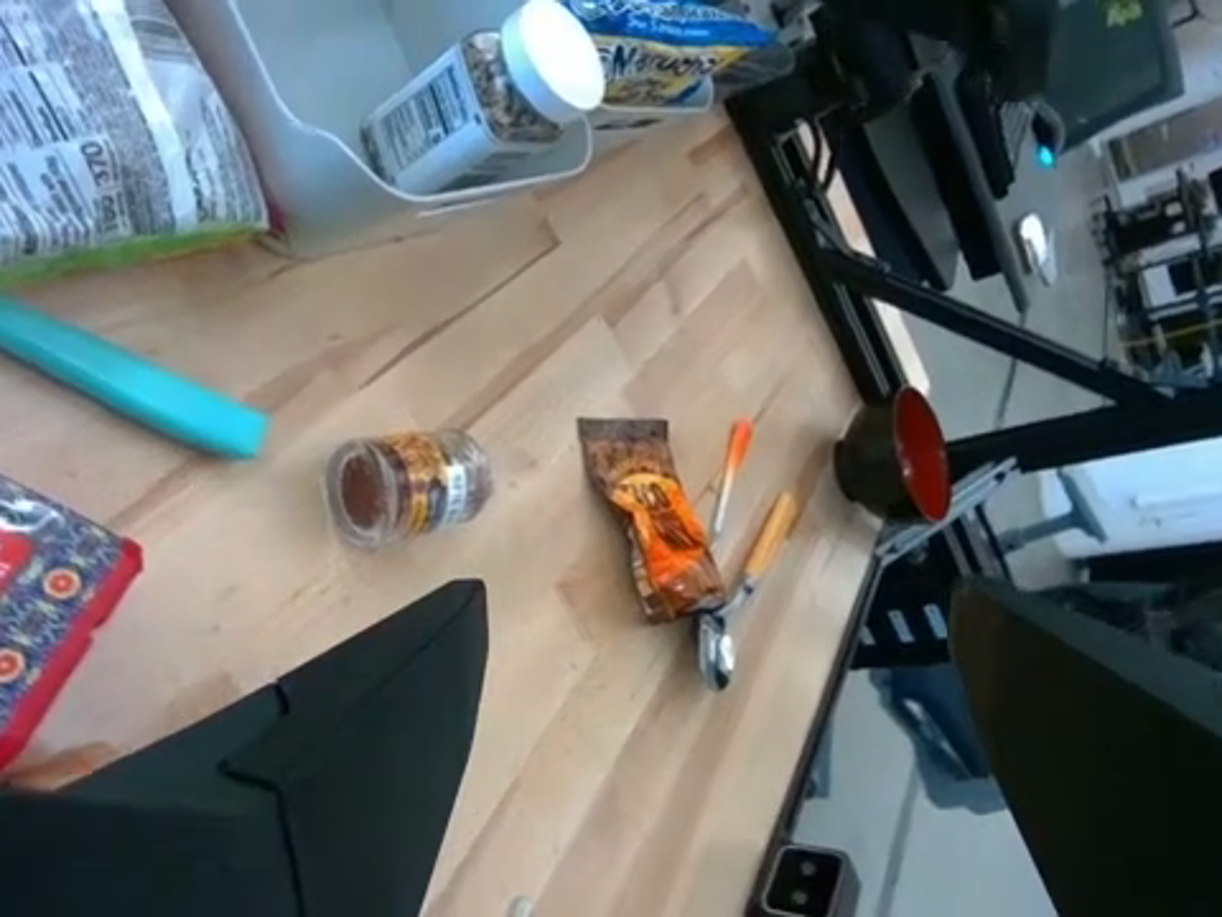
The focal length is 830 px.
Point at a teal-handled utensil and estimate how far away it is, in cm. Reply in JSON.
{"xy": [141, 390], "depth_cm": 26.5}
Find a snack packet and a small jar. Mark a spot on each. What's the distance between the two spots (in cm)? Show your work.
Snack packet: pixel (627, 459), depth ~ 47.0 cm
Small jar: pixel (492, 103), depth ~ 32.1 cm
Difference across the image ~ 14.6 cm
Depth difference = 47.0 - 32.1 = 14.9 cm
Distance = sqrt(difference across the image**2 + depth difference**2) = sqrt(14.6**2 + 14.9**2) = 20.9 cm
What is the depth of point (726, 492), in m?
0.55
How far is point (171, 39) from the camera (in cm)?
25.8
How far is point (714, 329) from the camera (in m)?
0.58
